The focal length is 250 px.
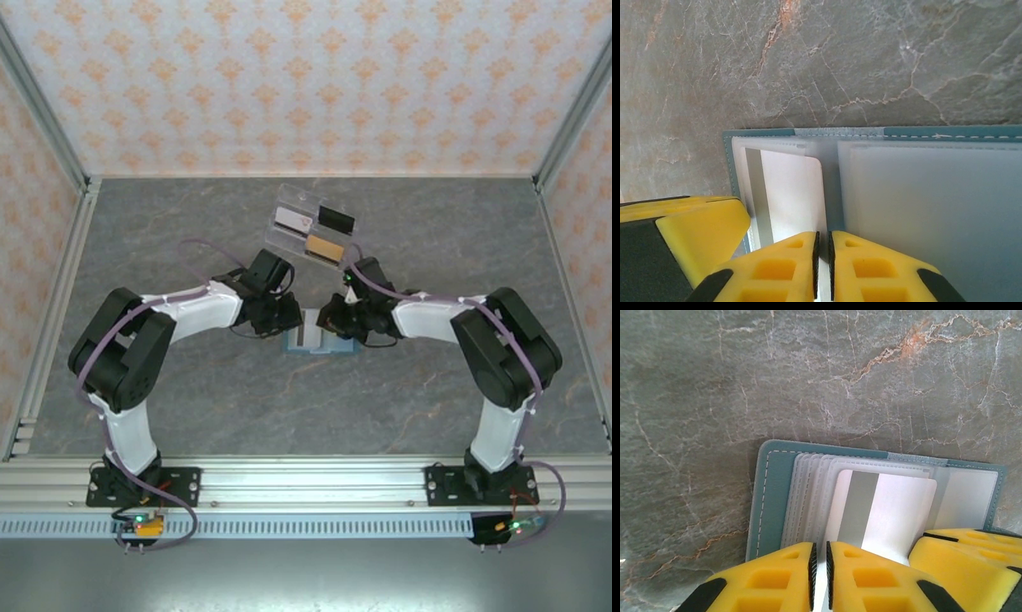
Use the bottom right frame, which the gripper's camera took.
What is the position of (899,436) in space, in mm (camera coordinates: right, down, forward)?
(38, -12, 116)

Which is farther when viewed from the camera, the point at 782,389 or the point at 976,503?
the point at 976,503

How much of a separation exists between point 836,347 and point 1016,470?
166mm

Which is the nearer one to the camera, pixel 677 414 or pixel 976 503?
pixel 677 414

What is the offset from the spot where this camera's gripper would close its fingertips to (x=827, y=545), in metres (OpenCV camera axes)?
(0.002, -0.005, -0.005)

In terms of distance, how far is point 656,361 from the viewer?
6.8cm

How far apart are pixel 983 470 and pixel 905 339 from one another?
0.095m

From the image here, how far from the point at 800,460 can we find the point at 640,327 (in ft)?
0.194

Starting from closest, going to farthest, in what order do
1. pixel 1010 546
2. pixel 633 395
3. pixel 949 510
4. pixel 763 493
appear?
pixel 633 395 < pixel 763 493 < pixel 1010 546 < pixel 949 510

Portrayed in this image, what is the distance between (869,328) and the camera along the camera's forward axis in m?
0.095

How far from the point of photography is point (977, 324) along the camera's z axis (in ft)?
0.398

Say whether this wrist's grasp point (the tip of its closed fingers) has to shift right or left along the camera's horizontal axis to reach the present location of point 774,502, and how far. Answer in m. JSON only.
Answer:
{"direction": "left", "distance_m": 0.017}

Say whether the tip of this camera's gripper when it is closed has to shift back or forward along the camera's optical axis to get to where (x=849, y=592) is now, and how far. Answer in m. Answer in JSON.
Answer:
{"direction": "back", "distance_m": 0.036}

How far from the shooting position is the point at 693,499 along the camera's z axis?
0.267ft

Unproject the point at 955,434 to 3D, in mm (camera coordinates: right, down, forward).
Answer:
(75, -15, 134)

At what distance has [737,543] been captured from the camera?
9.2 cm

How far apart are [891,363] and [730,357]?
65 millimetres

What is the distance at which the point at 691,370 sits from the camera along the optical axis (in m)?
0.073

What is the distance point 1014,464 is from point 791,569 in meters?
0.180

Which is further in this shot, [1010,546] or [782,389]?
[1010,546]

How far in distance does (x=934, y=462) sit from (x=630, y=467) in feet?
0.429

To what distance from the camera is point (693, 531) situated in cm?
8.4

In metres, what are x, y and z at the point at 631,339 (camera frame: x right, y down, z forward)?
(-0.049, -0.032, 0.065)

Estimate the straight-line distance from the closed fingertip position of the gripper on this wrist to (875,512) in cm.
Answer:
2.9

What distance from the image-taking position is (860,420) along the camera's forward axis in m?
0.104

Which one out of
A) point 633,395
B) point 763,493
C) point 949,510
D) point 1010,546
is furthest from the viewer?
point 949,510

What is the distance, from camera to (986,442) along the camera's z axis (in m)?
0.150
